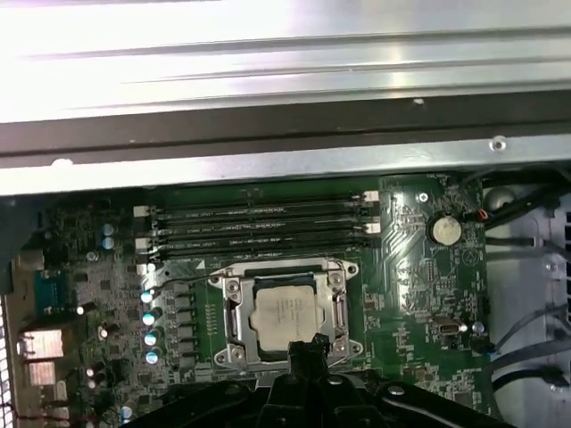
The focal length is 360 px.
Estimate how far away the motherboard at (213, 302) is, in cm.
24.6
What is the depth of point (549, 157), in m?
0.095
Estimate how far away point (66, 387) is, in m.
0.227
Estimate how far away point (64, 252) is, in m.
0.237
